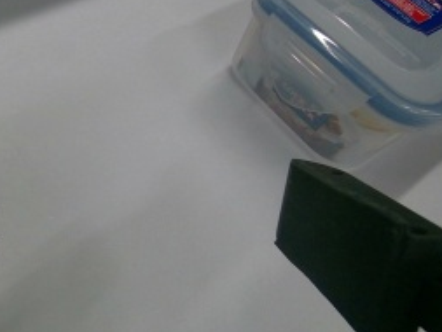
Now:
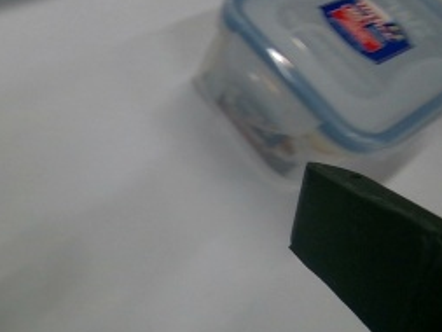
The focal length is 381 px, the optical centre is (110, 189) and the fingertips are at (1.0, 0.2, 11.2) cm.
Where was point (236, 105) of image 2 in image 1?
[276, 89]
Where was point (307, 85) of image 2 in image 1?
[353, 60]
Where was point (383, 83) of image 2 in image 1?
[436, 52]
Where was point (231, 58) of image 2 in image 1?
[268, 41]
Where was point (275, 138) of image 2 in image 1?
[319, 119]
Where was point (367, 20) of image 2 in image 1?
out of view
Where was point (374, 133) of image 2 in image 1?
[431, 104]
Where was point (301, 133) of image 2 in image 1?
[348, 111]
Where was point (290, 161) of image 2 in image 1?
[338, 142]
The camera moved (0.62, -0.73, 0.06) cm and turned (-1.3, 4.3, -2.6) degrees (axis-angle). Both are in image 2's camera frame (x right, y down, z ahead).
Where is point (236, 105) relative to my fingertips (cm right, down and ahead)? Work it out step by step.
Match in image 1: (276, 89)
Lens distortion: small, but the parallax is too slight for a reliable depth
Estimated depth ~ 17.9 cm
Right of the camera = (x - centre x) * depth / focal length = (236 - 110) * 17.9 / 381 = 5.9 cm
Down from the camera = (y - centre y) * depth / focal length = (105 - 189) * 17.9 / 381 = -3.9 cm
Offset = (right, down, depth) - fingertips = (5.9, -3.9, 17.9) - (1.0, 0.2, 11.2) = (4.9, -4.1, 6.7) cm
If I closed now, would that point be between the fingertips? no
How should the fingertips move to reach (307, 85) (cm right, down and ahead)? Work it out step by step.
Match in image 1: (353, 60)
Lens distortion: small
Corrected for the turn = (353, 60) rotated by (1.3, -4.3, 2.6) degrees = (322, 66)
Parallax in y = 66 - 85 = -19 px
Pixels from centre = 66 - 189 = -123 px
Depth = (focal length * move down - pixels from centre * move ahead) / parallax = (381 * (-0.73) - (-123) * 0.06) / (-19) = (-278.13 - (-7.38)) / (-19) = -270.75 / (-19) = 14.2 cm
Right of the camera = (x - centre x) * depth / focal length = (307 - 110) * 14.2 / 381 = 7.3 cm
Down from the camera = (y - centre y) * depth / focal length = (85 - 189) * 14.2 / 381 = -3.9 cm
Offset = (right, down, depth) - fingertips = (7.3, -3.9, 14.2) - (1.0, 0.2, 11.2) = (6.3, -4.1, 3.0) cm
If I closed now, would that point be between the fingertips? no
